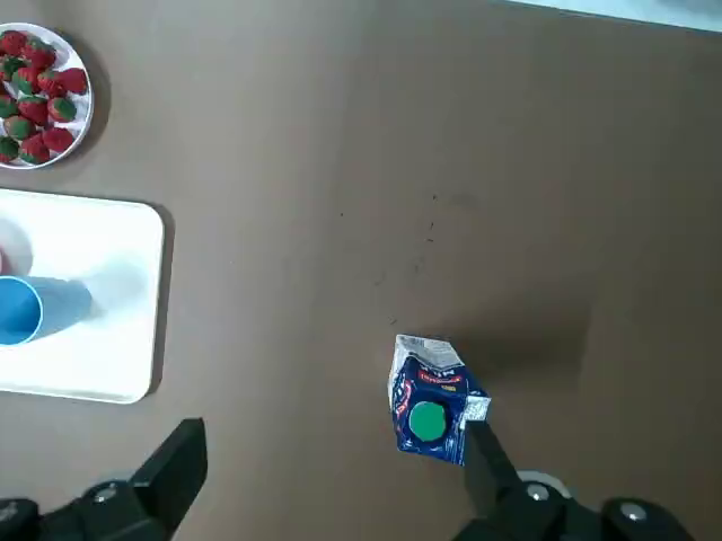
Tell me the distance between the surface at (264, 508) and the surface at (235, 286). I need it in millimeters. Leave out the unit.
301

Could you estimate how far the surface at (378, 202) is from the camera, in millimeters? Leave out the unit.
570

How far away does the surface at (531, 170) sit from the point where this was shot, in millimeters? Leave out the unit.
566

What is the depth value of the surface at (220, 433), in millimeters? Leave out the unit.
580

